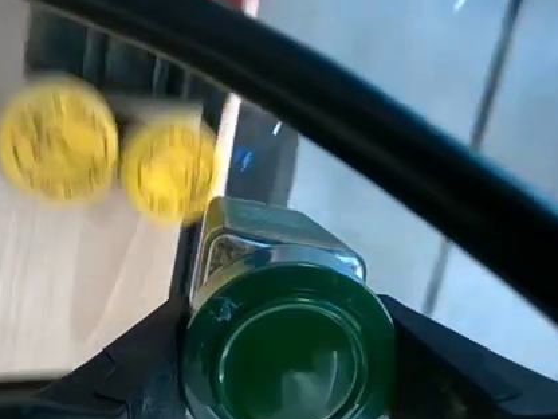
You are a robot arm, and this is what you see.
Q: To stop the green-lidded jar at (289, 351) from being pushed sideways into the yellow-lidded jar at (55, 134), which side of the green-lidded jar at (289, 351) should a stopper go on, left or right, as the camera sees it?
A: Left
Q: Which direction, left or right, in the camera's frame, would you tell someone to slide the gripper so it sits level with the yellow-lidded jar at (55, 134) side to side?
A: Left
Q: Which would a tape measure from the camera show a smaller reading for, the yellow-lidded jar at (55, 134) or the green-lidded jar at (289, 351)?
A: The green-lidded jar
